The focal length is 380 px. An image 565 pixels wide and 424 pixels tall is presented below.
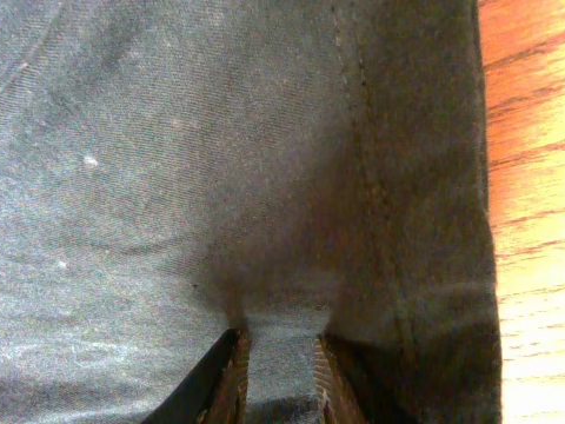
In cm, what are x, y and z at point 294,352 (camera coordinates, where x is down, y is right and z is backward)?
(3.6, 0.3, -9.8)

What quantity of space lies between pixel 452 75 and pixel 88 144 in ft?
0.247

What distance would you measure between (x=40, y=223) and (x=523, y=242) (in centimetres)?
11.1

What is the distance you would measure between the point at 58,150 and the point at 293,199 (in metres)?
0.055

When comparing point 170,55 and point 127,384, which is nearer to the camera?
point 170,55

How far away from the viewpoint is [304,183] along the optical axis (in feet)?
0.256

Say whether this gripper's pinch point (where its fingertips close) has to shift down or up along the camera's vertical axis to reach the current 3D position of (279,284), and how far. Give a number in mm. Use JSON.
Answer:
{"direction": "up", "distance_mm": 18}

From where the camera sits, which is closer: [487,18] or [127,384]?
[487,18]

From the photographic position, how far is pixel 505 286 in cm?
8.1

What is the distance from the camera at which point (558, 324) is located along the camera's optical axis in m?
0.082

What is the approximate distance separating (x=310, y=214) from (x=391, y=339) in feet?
0.121

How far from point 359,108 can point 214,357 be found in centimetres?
5.5

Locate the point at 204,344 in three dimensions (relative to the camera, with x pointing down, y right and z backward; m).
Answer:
(0.036, -0.021, -0.103)

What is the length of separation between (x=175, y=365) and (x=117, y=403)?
0.031 metres

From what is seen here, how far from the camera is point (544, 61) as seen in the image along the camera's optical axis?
0.205ft

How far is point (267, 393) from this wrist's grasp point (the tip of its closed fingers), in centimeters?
2.0

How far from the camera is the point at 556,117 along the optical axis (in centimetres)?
6.6

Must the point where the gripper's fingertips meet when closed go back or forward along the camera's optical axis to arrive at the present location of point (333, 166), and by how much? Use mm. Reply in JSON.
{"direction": "back", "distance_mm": 19}

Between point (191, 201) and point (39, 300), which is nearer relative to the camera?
point (191, 201)

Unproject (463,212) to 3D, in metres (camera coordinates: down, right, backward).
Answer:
(0.000, 0.035, -0.074)

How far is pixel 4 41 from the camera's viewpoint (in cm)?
7.8

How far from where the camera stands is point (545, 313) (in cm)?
8.2

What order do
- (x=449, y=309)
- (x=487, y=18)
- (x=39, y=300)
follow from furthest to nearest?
(x=39, y=300), (x=449, y=309), (x=487, y=18)

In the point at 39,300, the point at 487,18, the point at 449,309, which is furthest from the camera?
the point at 39,300

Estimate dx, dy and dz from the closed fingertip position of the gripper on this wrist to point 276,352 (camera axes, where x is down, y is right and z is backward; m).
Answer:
(0.002, -0.001, -0.004)

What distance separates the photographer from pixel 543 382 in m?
0.089

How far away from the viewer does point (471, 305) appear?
0.272ft
